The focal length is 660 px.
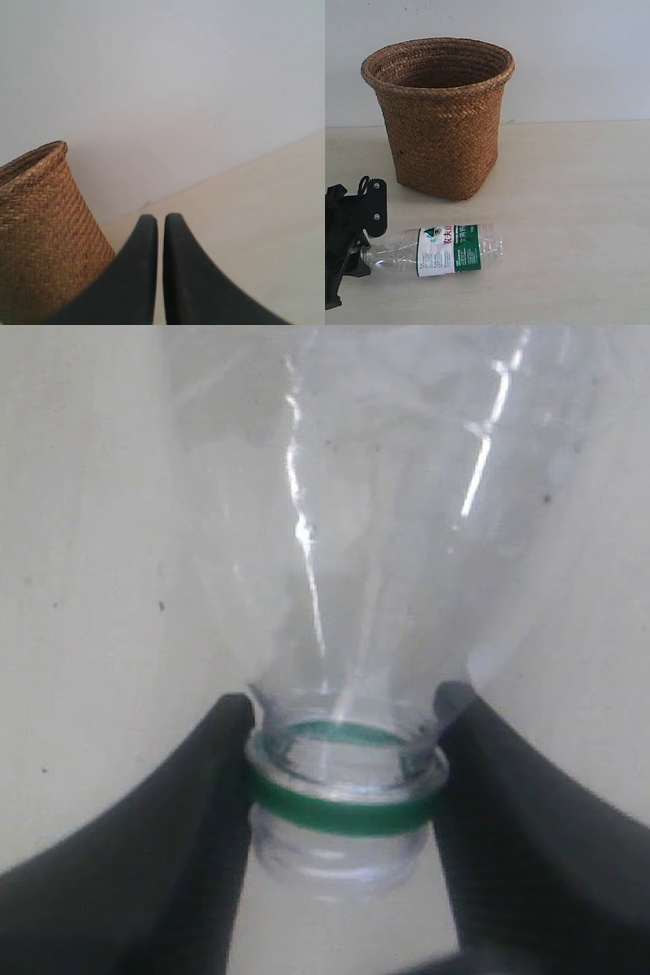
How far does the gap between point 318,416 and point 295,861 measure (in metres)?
0.085

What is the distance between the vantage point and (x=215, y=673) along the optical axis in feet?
0.507

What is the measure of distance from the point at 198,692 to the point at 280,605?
3.1cm

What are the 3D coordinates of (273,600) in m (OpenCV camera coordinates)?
(-0.011, -0.011, 0.145)

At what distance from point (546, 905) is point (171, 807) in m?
0.046

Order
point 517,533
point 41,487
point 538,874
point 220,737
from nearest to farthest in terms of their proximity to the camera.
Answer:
point 538,874 → point 220,737 → point 517,533 → point 41,487

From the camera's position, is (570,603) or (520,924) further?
(570,603)

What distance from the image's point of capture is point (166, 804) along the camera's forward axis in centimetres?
8.7

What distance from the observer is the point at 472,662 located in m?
0.136

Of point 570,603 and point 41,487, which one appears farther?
point 41,487

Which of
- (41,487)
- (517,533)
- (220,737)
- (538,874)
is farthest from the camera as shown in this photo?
(41,487)

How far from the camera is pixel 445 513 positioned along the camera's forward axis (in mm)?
130

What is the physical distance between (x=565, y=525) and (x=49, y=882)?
10.4 cm

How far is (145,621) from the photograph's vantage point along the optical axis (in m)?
0.157

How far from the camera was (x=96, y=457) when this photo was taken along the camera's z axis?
15.3 cm

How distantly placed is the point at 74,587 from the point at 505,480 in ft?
0.337

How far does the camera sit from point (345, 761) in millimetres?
106

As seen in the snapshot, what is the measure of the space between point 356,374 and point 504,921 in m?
0.099

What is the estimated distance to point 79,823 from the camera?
0.174 metres

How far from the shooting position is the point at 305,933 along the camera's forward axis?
0.160m

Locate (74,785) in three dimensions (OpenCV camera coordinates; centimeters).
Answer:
(-6.3, 3.4, 17.2)

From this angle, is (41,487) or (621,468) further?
(41,487)

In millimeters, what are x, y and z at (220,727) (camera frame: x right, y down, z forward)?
(-17, 13, 111)
